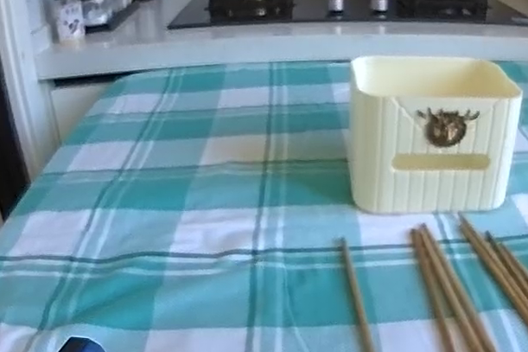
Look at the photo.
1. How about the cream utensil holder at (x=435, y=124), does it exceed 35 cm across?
no
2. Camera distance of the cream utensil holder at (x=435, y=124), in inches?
18.5 in
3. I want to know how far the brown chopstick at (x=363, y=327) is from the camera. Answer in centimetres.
38.8 cm
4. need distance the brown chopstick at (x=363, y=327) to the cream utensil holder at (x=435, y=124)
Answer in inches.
7.6 in
